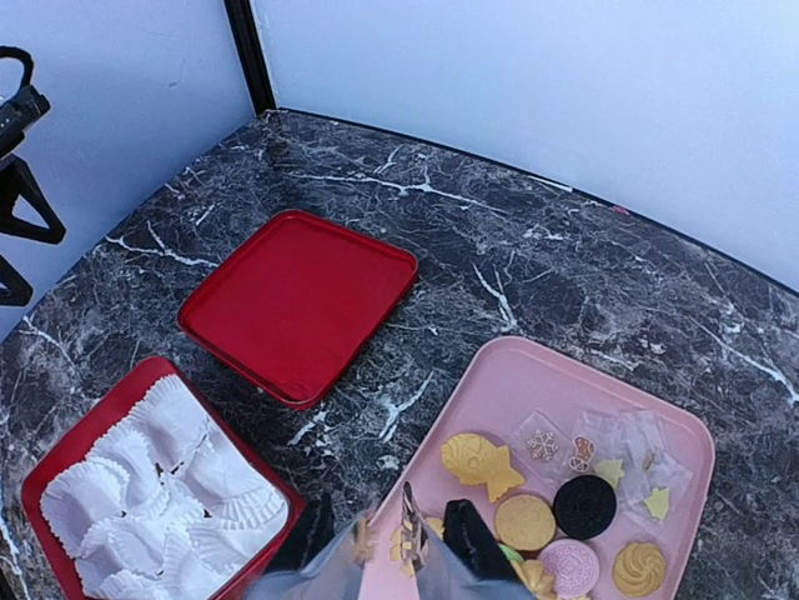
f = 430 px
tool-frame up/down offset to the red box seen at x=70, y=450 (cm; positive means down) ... +14
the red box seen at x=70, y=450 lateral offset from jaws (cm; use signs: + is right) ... -26
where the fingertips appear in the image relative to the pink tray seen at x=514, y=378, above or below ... below
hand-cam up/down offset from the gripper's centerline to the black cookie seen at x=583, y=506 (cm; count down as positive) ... +15
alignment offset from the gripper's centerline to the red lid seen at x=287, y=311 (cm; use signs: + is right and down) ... -9, +9
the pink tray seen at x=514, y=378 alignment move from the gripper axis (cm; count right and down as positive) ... +10, +11
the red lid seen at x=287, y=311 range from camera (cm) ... 39
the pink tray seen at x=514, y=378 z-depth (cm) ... 33
